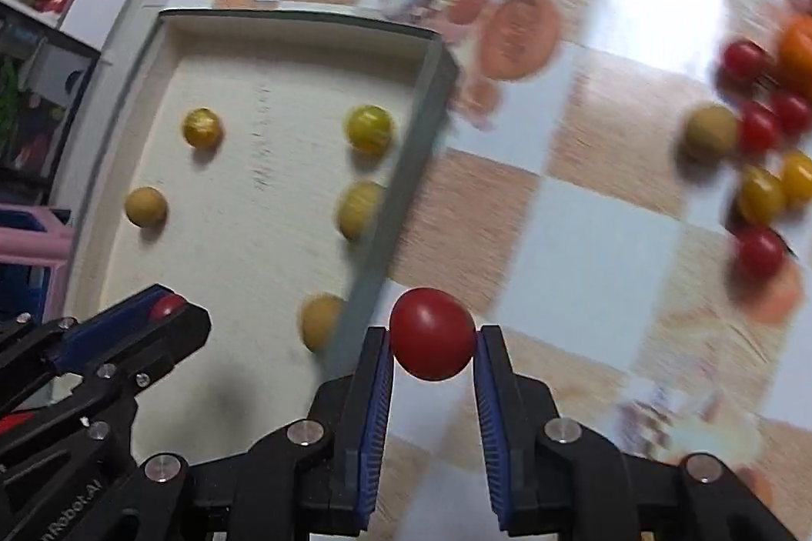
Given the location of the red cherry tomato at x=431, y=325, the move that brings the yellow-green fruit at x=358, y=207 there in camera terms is 3.0 centimeters right, 3.1 centimeters down and 8.5 centimeters back.
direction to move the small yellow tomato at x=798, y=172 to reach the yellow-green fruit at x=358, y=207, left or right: left
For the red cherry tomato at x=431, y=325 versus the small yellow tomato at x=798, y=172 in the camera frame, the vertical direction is down.
